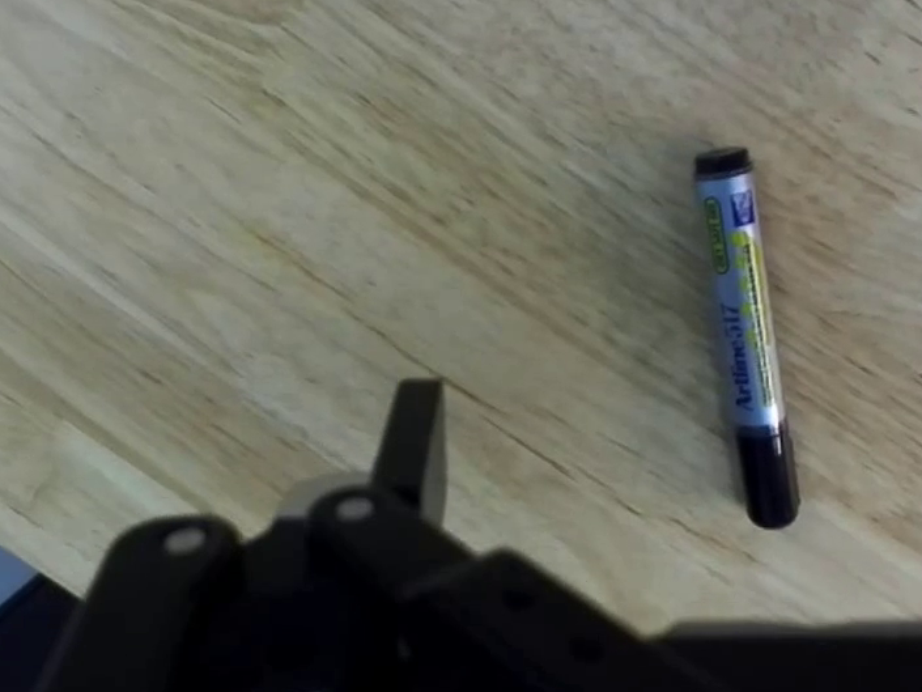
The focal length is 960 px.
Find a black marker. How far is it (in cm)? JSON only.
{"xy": [748, 334], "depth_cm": 30.1}
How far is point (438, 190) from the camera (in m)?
0.324
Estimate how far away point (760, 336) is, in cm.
30.2
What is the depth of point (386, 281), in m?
0.336
